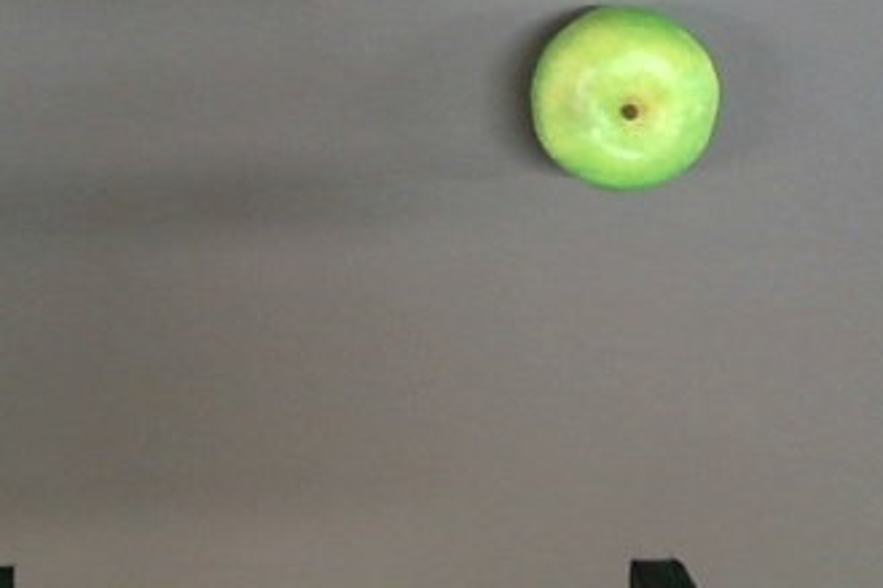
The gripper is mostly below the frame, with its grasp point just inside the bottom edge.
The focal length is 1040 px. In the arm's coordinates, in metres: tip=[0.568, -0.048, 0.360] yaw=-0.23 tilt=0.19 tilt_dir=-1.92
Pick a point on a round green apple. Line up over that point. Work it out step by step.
Round green apple: at (621, 87)
Spot straight below the gripper: (379, 107)
Gap right in the picture ≈ 0.106 m
Gap up in the picture ≈ 0.021 m
Picture right, in the arm's axes = (cos(yaw), sin(yaw)) = (cos(-0.23), sin(-0.23)) = (0.974, -0.228)
Picture up, in the arm's axes = (-sin(yaw), cos(yaw)) = (0.228, 0.974)
Move = gap right × picture right + gap up × picture up = 0.106 × (0.974, -0.228) + 0.021 × (0.228, 0.974) = (0.108, -0.004) m
New position = tip + move = (0.568, -0.048) + (0.108, -0.004) = (0.676, -0.052) m
Distance to move = √(0.108² + (-0.004)²) = 0.108 m
Lined up to begin with (within 0.02 m)? 0.108 ≥ 0.02, so no
